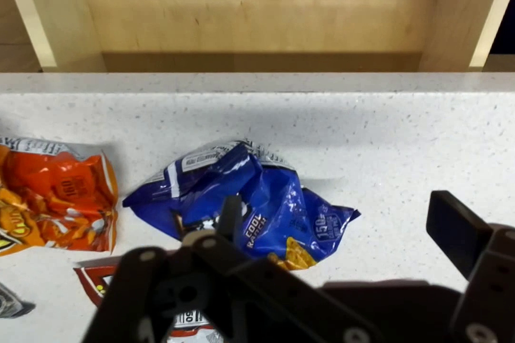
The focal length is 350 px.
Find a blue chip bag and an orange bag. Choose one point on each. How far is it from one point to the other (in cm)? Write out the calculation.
Blue chip bag: at (293, 226), depth ~ 23.5 cm
Orange bag: at (40, 188), depth ~ 23.5 cm
Offset across the image ~ 17.2 cm
Depth offset = 23.5 - 23.5 = 0.0 cm
Straight-line distance = sqrt(offset across the image**2 + depth offset**2) = sqrt(17.2**2 + 0.0**2) = 17.2 cm
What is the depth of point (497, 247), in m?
0.104
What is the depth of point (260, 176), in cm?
23.9
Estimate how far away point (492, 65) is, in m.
0.366
